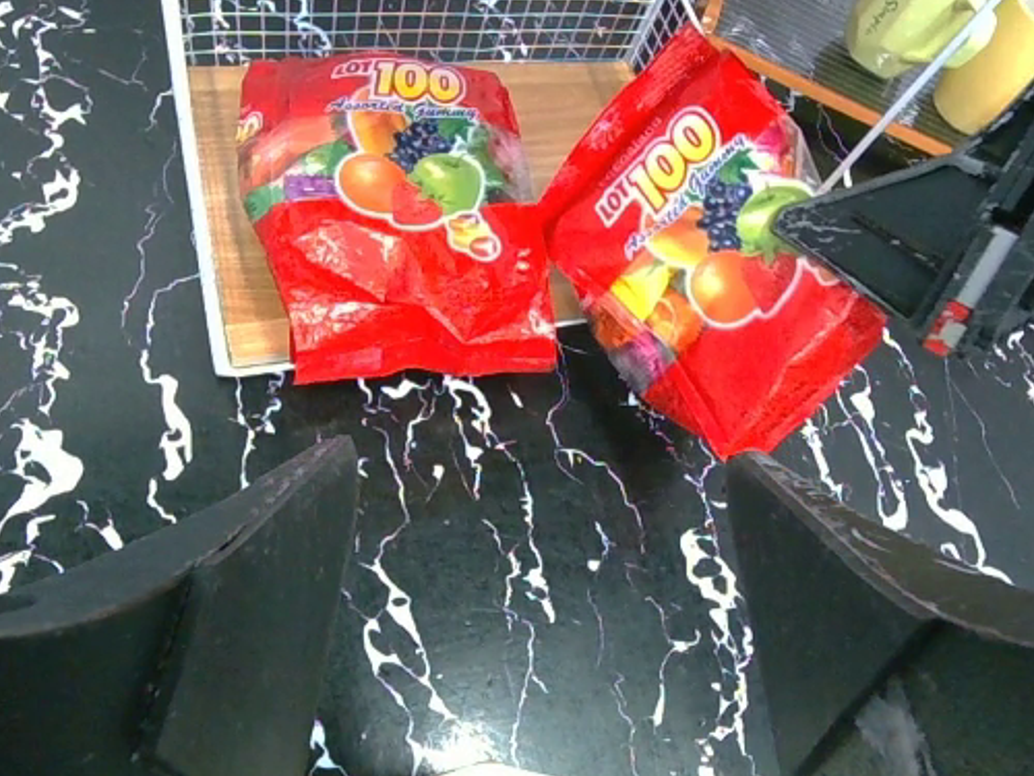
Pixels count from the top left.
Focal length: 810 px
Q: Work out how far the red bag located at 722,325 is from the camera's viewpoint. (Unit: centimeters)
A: 36.1 centimeters
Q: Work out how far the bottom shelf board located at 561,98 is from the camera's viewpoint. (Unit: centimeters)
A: 52.8 centimeters
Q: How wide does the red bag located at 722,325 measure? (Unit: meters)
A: 0.165 meters
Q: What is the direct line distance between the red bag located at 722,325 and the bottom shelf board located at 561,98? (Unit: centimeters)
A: 23.9 centimeters
